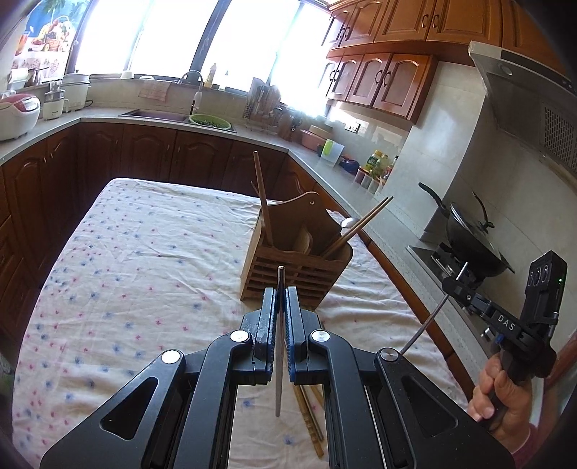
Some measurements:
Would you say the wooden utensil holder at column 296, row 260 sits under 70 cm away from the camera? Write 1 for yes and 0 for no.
1
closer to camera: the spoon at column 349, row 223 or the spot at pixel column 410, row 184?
the spoon at column 349, row 223
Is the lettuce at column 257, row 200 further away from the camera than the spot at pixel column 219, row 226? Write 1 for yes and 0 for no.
This photo doesn't show any lettuce.
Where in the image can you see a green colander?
column 210, row 122
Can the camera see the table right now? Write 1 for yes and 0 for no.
1
